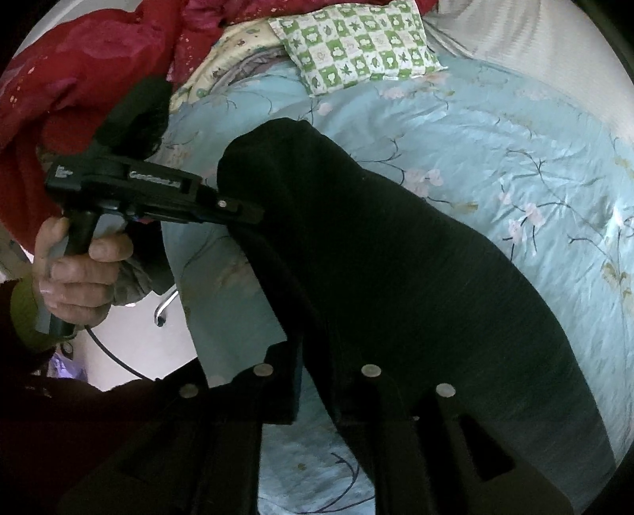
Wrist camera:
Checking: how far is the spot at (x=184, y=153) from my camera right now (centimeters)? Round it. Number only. 28
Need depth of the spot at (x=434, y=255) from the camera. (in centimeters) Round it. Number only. 13
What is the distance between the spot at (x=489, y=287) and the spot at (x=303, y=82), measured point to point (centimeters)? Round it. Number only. 38
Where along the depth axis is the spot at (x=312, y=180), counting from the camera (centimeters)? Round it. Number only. 17
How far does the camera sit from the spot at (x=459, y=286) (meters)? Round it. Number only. 0.12
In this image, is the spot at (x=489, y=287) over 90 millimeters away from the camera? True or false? True.
